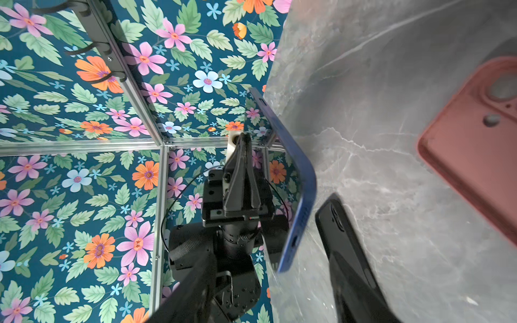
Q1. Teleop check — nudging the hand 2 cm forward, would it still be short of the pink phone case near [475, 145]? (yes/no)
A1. yes

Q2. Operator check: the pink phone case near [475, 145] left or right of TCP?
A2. right

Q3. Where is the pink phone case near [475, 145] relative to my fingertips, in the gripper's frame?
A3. right: 14.2 cm / up: 3.8 cm / forward: 5.1 cm

